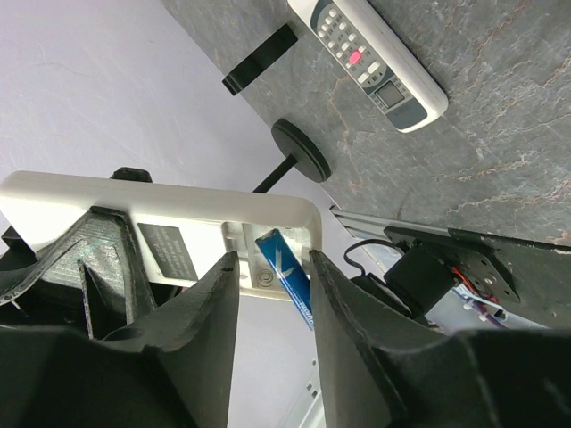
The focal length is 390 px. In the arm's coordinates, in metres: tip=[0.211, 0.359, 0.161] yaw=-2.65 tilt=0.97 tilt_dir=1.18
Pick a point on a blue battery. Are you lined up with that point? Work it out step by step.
Blue battery: pixel (273, 245)
Going straight down, the gripper lands at: (538, 21)
Error right in the picture ≈ -0.005 m
Error up in the picture ≈ 0.013 m (measured in the arm's xy plane; from this camera angle, the point appears below the landing spot)
Picture right, in the arm's axes = (cos(yaw), sin(yaw)) = (cos(-2.65), sin(-2.65)) = (-0.882, -0.472)
Picture up, in the arm's axes = (-sin(yaw), cos(yaw)) = (0.472, -0.882)
Move = error right × picture right + error up × picture up = -0.005 × (-0.882, -0.472) + 0.013 × (0.472, -0.882) = (0.011, -0.009) m
Target = tip + move = (0.211, 0.359) + (0.011, -0.009) = (0.222, 0.350) m
Length of the move = √(0.011² + (-0.009)²) = 0.014 m
Lined up (within 0.02 m)? 0.014 < 0.02, so yes
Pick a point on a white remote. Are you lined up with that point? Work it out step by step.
White remote: pixel (347, 24)
Going straight down, the gripper lands at: (538, 21)
Error right in the picture ≈ -0.080 m
Error up in the picture ≈ -0.072 m
Picture right, in the arm's axes = (cos(yaw), sin(yaw)) = (cos(-2.65), sin(-2.65)) = (-0.882, -0.472)
Picture up, in the arm's axes = (-sin(yaw), cos(yaw)) = (0.472, -0.882)
Move = error right × picture right + error up × picture up = -0.080 × (-0.882, -0.472) + (-0.072) × (0.472, -0.882) = (0.037, 0.101) m
Target = tip + move = (0.211, 0.359) + (0.037, 0.101) = (0.248, 0.460) m
Length of the move = √(0.037² + 0.101²) = 0.108 m
Lined up (within 0.02 m)? 0.108 ≥ 0.02, so no
